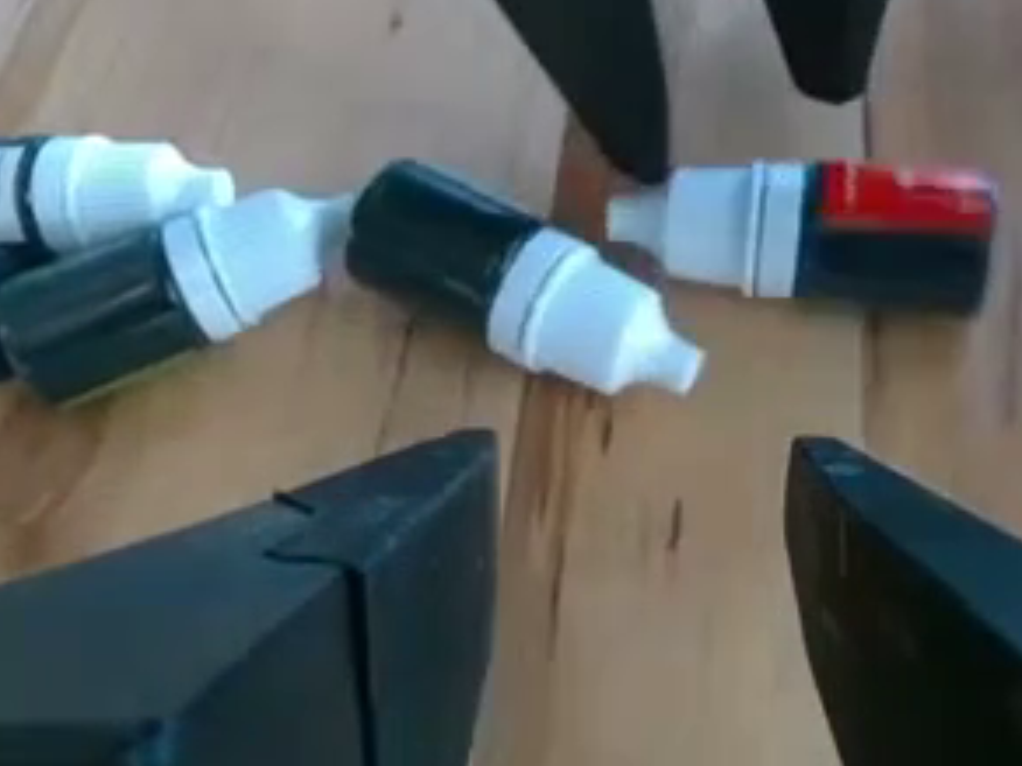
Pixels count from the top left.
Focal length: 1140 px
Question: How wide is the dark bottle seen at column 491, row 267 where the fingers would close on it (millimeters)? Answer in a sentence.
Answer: Side to side, the width of the dark bottle seen at column 491, row 267 is about 18 mm.

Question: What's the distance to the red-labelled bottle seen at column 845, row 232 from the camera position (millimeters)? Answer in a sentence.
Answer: Looking through the camera, the red-labelled bottle seen at column 845, row 232 is about 147 mm away.

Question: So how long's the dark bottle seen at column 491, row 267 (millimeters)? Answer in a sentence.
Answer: In the real world, the longest dimension of the dark bottle seen at column 491, row 267 is about 51 mm.

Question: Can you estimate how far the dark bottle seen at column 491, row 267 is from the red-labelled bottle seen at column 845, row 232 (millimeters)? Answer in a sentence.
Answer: From the red-labelled bottle seen at column 845, row 232 to the dark bottle seen at column 491, row 267 it is 46 mm.

